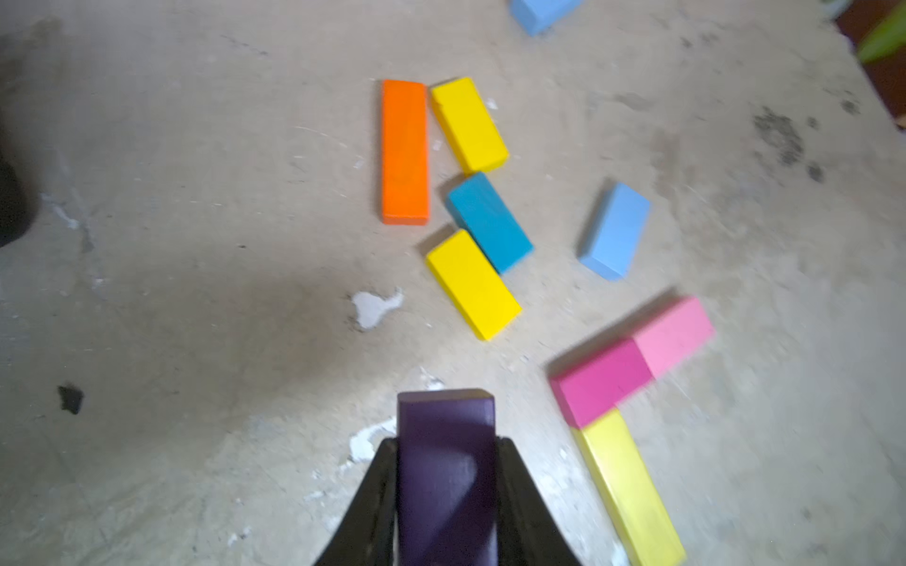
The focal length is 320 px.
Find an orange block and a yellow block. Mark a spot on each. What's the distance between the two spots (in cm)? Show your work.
Orange block: pixel (404, 187), depth ≈ 19.6 cm
Yellow block: pixel (633, 503), depth ≈ 18.8 cm
Gap in the image plane ≈ 22.5 cm
Depth gap = 19.6 − 18.8 = 0.8 cm
Total distance = √(gap in the image plane² + depth gap²) = √(22.5² + 0.8²) = 22.5 cm
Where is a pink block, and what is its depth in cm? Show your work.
Location: (590, 390)
Edges: (560, 407), (644, 359)
Apparent span = √((644 − 560)² + (407 − 359)²) = 97 px
Physical span ≈ 6.4 cm
Distance from the camera = focal length × physical span / apparent span = 320 × 6.4 / 97 = 21.1 cm
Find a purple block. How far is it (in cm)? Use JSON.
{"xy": [445, 421], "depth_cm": 9.1}
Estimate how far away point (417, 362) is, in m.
0.193
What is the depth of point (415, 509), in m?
0.086
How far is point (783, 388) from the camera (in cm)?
24.0
